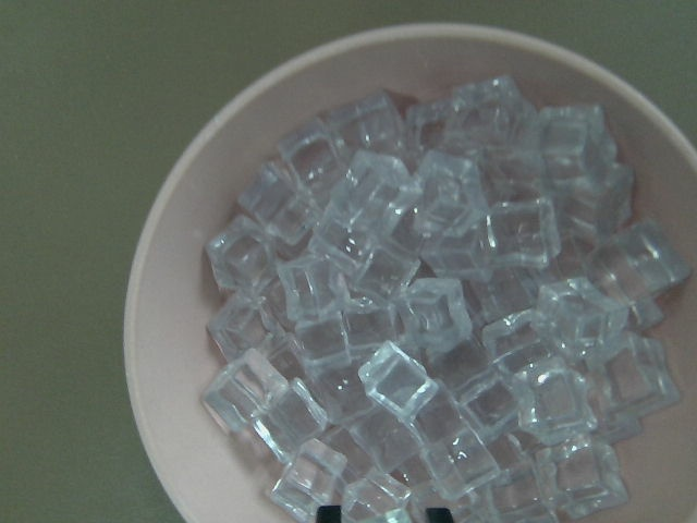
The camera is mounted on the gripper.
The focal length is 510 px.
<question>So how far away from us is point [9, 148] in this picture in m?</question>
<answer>0.266 m</answer>
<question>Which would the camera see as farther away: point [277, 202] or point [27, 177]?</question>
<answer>point [27, 177]</answer>
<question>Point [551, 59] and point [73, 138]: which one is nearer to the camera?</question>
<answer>point [551, 59]</answer>
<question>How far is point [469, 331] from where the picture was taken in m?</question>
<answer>0.205 m</answer>
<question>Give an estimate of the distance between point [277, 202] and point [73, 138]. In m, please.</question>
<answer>0.136 m</answer>
